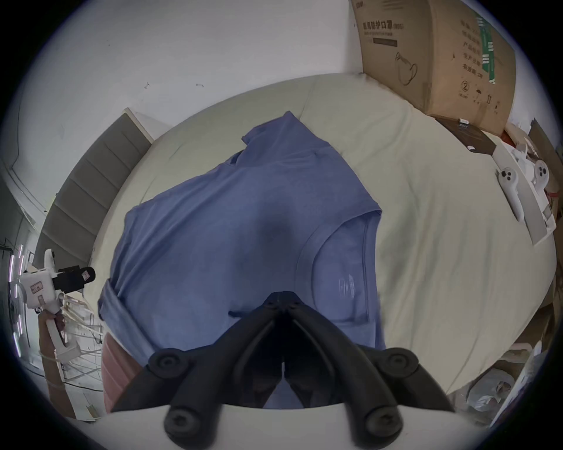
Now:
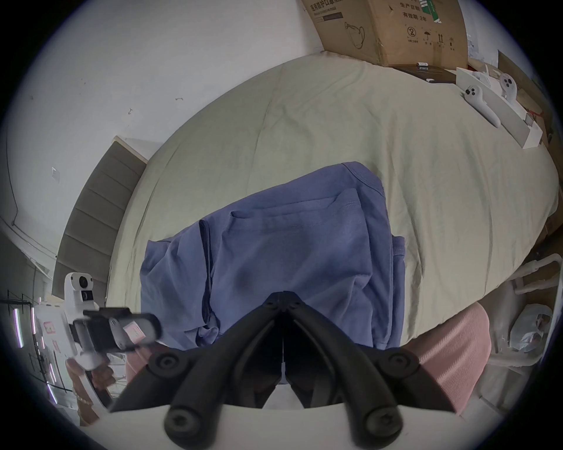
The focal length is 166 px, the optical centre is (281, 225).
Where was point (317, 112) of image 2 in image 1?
[352, 161]
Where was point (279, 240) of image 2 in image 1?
hidden
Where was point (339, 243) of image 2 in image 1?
hidden
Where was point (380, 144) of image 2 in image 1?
[413, 234]
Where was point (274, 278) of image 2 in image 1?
hidden
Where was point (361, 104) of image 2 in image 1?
[403, 165]
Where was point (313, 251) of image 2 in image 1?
hidden
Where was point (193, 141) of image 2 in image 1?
[203, 141]
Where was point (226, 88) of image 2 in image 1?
[251, 86]
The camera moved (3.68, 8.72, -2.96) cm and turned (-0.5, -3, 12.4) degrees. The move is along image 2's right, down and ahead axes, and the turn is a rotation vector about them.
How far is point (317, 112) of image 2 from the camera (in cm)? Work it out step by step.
Same point in image 1: (352, 161)
Lens distortion: too large to triangulate
Depth ≈ 27.7 cm
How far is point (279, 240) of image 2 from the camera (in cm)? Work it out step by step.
Same point in image 1: hidden, so can't triangulate
Depth ≈ 19.5 cm
